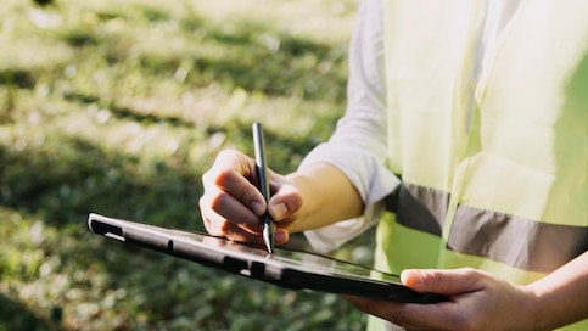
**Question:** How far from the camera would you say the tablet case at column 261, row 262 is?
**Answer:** Approximately 31.5 inches.

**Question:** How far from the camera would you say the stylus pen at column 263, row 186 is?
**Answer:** Approximately 39.8 inches.

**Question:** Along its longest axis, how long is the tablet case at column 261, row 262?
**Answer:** Approximately 9.8 inches.

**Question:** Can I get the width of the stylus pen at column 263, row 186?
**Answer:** Approximately 0.3 inches.

